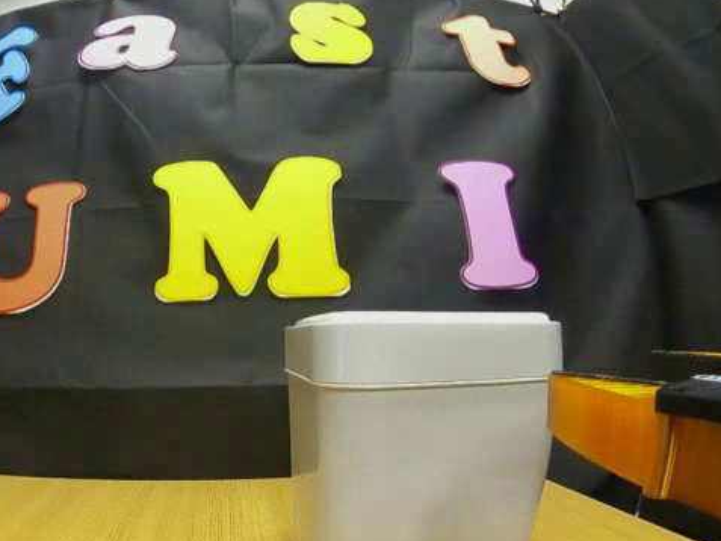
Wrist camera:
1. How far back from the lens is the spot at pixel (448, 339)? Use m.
0.275 metres.
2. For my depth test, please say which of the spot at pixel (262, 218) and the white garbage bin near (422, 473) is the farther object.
The spot at pixel (262, 218).
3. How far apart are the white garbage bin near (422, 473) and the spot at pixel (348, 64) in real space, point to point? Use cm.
95.3 centimetres.
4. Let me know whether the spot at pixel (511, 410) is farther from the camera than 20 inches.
No.
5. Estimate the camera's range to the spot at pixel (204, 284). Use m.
0.747 metres.
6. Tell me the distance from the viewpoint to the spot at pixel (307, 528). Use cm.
28.7 centimetres.
